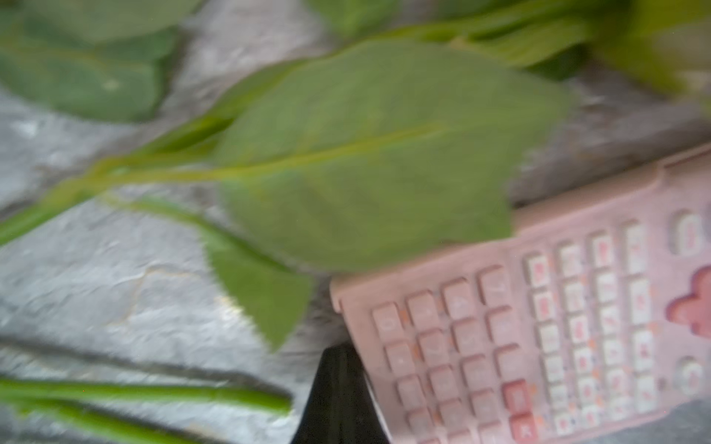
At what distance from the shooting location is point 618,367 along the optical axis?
8.3 centimetres

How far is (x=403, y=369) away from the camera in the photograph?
82 mm

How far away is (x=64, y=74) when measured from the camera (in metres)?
0.07

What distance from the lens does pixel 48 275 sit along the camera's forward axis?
0.292 ft

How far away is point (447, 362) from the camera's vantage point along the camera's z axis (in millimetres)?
81

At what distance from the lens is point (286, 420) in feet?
0.34

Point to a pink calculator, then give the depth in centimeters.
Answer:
(538,326), 7.9 centimeters

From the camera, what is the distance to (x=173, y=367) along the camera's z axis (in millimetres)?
99

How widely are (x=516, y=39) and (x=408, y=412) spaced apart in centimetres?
11.1

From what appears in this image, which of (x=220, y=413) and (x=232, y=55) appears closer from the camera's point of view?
(x=232, y=55)

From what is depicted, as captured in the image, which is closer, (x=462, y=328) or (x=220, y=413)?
(x=462, y=328)

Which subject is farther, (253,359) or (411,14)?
(253,359)

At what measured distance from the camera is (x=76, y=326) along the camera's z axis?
94mm

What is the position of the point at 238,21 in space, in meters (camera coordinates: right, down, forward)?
(-0.029, -0.052, 0.070)

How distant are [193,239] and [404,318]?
0.247ft

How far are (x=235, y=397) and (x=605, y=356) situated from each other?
5.21 inches

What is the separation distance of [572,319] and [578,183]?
0.135 ft

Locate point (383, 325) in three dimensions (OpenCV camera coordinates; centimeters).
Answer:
(1.3, 3.1, 7.8)
